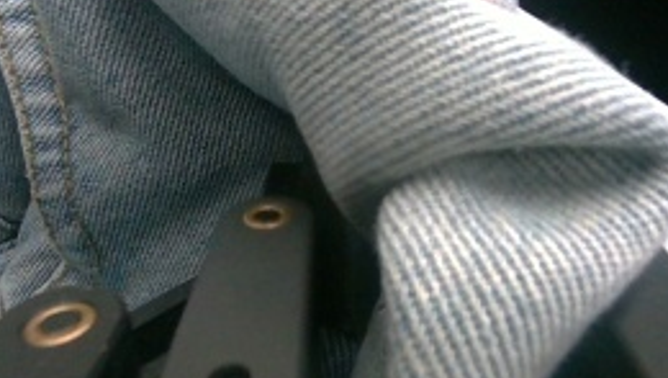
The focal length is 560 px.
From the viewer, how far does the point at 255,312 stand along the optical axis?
65 mm

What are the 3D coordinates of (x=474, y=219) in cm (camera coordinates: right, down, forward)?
(1.7, 0.4, 6.5)

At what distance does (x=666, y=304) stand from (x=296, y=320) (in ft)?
0.147

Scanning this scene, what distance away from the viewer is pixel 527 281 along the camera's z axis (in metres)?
0.062

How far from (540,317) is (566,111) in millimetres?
23

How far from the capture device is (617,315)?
0.064m

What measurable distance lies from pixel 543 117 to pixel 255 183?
6.0cm

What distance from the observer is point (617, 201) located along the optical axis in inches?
2.55

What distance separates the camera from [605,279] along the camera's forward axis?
0.207 ft

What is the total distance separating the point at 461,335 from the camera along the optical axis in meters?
0.060

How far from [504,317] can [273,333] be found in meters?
0.026

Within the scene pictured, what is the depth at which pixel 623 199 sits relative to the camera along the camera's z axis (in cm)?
6.5

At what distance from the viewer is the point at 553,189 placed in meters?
0.066

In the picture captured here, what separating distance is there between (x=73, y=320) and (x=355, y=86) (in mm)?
45

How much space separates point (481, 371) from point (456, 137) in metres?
0.027

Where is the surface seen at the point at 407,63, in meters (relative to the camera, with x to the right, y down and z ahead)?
(0.009, -0.015, 0.067)

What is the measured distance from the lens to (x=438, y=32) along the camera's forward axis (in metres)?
0.066

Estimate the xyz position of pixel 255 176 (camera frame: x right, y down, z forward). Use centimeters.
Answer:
(-1.5, -0.2, 10.8)
